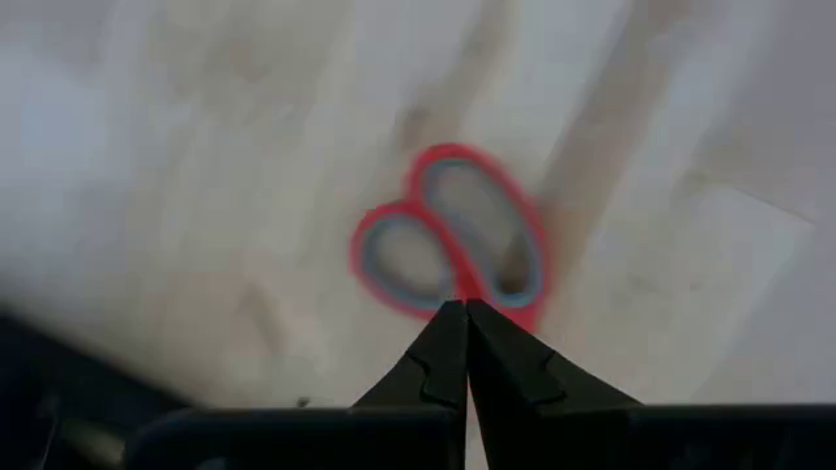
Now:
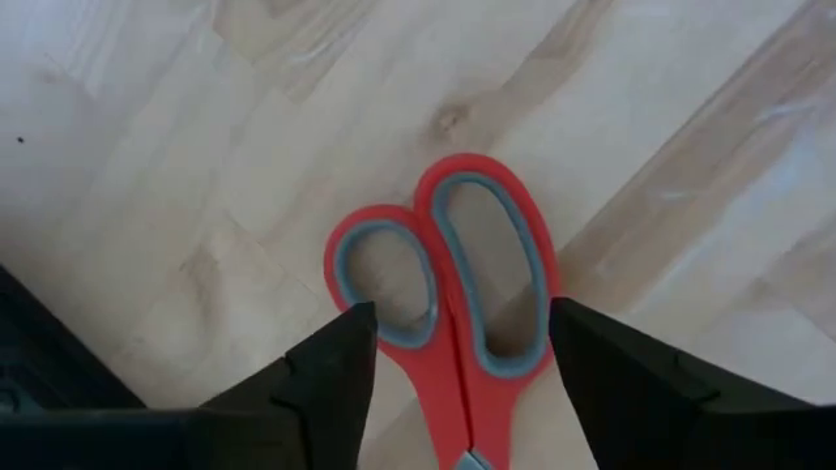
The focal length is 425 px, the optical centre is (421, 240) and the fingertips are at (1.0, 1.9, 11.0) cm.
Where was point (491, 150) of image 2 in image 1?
[457, 137]
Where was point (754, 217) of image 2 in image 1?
[665, 128]
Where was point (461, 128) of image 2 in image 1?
[427, 124]
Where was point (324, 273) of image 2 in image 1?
[355, 273]
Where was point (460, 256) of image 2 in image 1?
[456, 225]
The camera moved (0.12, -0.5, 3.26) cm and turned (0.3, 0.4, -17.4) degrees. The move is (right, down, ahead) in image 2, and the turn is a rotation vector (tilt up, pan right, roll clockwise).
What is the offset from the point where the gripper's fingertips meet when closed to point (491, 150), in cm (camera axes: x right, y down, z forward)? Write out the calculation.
In image 1: (457, 137)
Lens distortion: small, but the point shifts too little to triangulate reliably
Estimated depth ≈ 12.6 cm
Right of the camera = (x - centre x) * depth / focal length = (491 - 421) * 12.6 / 425 = 2.1 cm
Down from the camera = (y - centre y) * depth / focal length = (150 - 240) * 12.6 / 425 = -2.7 cm
Offset = (right, down, depth) - fingertips = (2.1, -2.7, 12.6) - (1.0, 1.9, 11.0) = (1.1, -4.6, 1.6) cm
Between the fingers? no
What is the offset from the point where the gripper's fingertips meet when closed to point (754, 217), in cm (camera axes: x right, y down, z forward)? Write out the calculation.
In image 1: (665, 128)
Lens distortion: small
With the camera's turn undone = (665, 128) rotated by (-0.3, -0.4, 17.4) degrees = (683, 208)
Parallax in x = 683 - 754 = -71 px
Pixels from centre = 683 - 421 = 262 px
Depth = (focal length * move right - pixels from centre * move ahead) / parallax = (425 * 0.12 - 262 * 3.26) / (-71) = (51 - 854.12) / (-71) = -803.12 / (-71) = 11.3 cm
Right of the camera = (x - centre x) * depth / focal length = (754 - 421) * 11.3 / 425 = 8.9 cm
Down from the camera = (y - centre y) * depth / focal length = (217 - 240) * 11.3 / 425 = -0.6 cm
Offset = (right, down, depth) - fingertips = (8.9, -0.6, 11.3) - (1.0, 1.9, 11.0) = (7.9, -2.5, 0.3) cm
Between the fingers? no
